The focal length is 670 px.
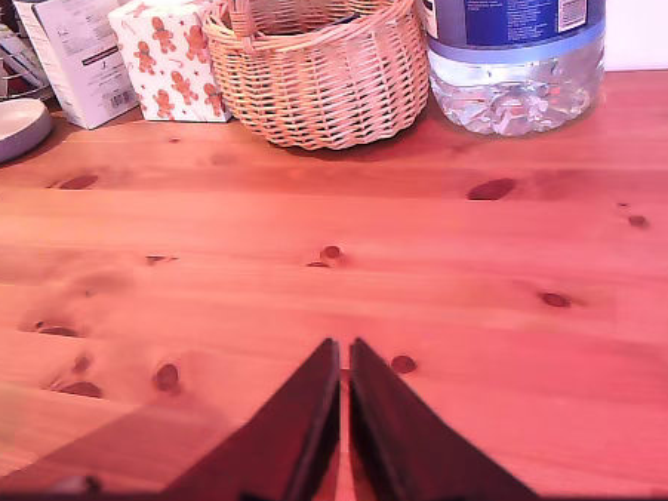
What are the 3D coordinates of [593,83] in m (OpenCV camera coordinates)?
(0.229, -0.148, 0.589)

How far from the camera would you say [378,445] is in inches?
3.67

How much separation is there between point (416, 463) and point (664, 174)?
50.1 centimetres

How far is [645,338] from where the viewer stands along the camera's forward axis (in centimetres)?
39.0

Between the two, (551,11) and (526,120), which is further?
(526,120)

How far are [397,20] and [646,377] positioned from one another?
352 mm

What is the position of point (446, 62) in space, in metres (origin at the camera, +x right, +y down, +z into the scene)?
(0.099, -0.165, 0.583)

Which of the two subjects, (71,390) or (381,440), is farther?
(71,390)

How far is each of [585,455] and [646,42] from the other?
0.467m

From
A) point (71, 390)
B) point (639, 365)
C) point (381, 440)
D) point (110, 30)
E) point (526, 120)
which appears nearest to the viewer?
point (381, 440)

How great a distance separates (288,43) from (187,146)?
8.00 inches

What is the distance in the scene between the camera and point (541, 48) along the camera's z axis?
0.539 m

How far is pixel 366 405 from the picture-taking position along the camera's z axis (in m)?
0.103

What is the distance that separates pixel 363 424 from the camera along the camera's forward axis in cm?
10.6

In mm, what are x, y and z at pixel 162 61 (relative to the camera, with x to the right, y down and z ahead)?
(-184, -202, 710)

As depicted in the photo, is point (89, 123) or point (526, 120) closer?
point (526, 120)

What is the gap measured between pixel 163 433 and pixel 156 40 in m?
0.451

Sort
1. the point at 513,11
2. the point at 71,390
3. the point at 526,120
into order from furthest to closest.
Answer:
1. the point at 526,120
2. the point at 513,11
3. the point at 71,390

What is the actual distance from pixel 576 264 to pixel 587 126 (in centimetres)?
19.7

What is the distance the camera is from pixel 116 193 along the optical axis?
647 millimetres

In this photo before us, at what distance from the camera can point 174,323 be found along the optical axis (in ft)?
1.556

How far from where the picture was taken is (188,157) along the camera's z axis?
68.4cm

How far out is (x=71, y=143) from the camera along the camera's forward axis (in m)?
0.764
